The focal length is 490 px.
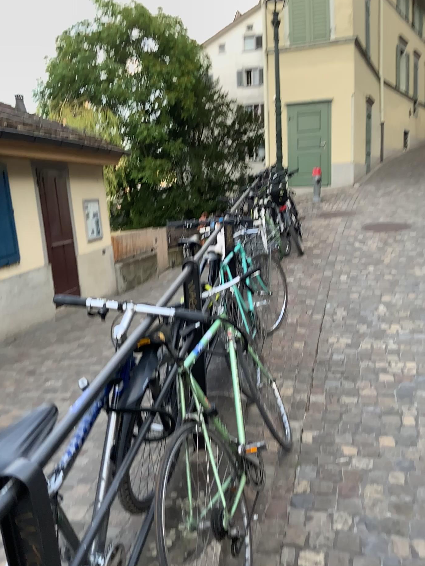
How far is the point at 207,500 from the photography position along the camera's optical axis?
2.09m

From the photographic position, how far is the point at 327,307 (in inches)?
175

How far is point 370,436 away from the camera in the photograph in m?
2.55

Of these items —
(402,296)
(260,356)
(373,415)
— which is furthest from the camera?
(402,296)

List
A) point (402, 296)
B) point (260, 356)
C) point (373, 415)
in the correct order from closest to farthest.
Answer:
point (373, 415), point (260, 356), point (402, 296)

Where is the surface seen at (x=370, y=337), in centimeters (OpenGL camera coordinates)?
(121, -42, -373)

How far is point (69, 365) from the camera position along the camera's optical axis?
495 centimetres

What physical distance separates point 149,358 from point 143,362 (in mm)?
50

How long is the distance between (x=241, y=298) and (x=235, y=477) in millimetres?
1432

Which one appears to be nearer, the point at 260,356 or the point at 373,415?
the point at 373,415

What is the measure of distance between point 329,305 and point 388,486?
2.42 metres

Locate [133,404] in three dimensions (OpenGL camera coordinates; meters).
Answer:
(-0.27, -0.42, -1.69)

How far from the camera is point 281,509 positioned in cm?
212

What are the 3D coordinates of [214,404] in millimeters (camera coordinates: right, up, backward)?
(10, -705, -2849)

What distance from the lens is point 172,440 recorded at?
5.56 ft

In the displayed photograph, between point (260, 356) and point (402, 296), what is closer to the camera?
point (260, 356)

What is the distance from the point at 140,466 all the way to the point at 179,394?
0.35m

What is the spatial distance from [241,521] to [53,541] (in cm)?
131

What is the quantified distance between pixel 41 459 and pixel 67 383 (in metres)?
3.68

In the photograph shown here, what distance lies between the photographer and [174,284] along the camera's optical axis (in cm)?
202

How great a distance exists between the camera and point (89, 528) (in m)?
1.27

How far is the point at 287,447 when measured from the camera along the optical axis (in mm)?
2486
